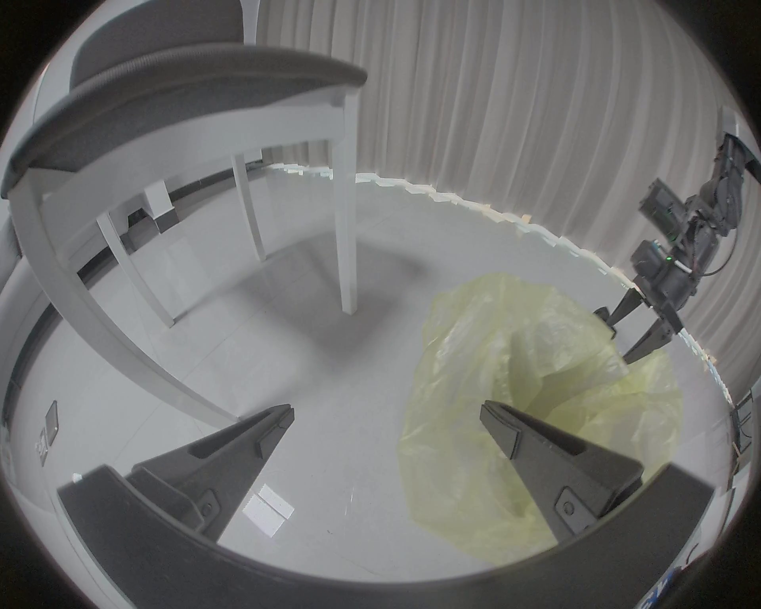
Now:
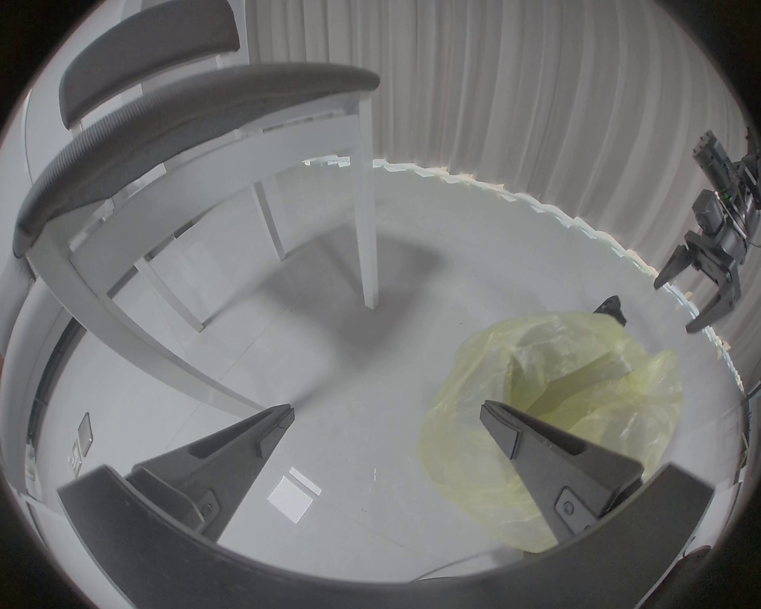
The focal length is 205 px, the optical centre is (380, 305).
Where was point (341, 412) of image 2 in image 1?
[308, 422]
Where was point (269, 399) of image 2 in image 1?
[232, 403]
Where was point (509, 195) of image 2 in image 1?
[496, 215]
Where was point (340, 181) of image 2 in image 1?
[330, 191]
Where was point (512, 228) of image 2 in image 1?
[497, 244]
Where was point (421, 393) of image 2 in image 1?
[397, 405]
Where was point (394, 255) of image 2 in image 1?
[377, 263]
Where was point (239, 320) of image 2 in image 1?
[211, 318]
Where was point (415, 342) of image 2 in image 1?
[393, 351]
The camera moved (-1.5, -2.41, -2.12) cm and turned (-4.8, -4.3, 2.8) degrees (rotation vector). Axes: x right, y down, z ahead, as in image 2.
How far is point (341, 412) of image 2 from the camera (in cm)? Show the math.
Same point in image 1: (308, 422)
Lens distortion: too large to triangulate
Depth ~ 35.1 cm
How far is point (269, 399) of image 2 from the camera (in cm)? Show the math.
Same point in image 1: (232, 403)
Lens distortion: too large to triangulate
Depth ~ 36.0 cm
